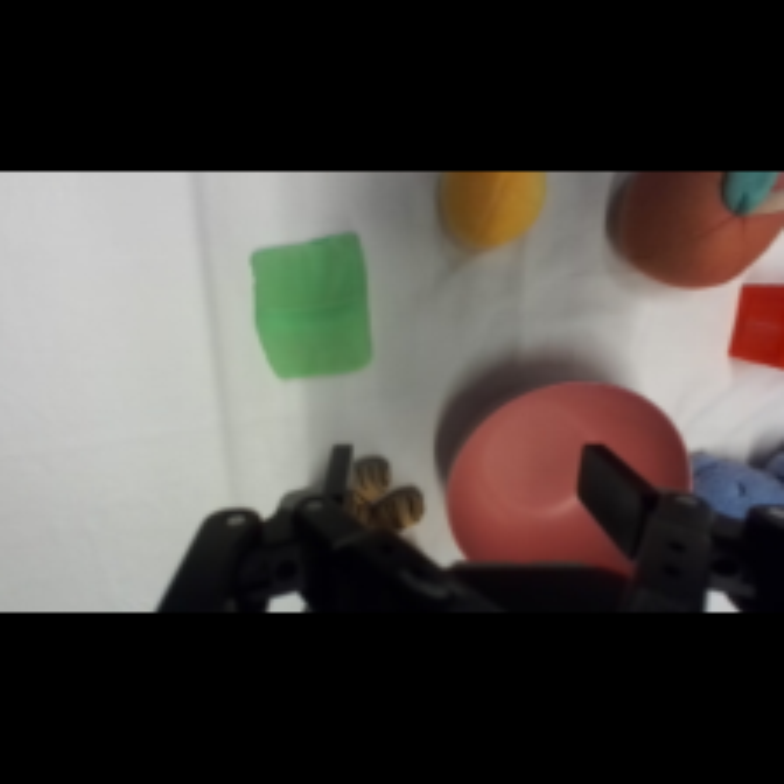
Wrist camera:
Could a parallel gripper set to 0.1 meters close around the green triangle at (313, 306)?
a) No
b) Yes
b)
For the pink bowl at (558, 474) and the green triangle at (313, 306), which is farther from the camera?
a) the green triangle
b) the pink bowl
b)
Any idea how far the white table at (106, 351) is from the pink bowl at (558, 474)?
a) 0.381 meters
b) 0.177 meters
a)
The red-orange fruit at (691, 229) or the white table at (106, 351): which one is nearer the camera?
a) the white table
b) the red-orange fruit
b)
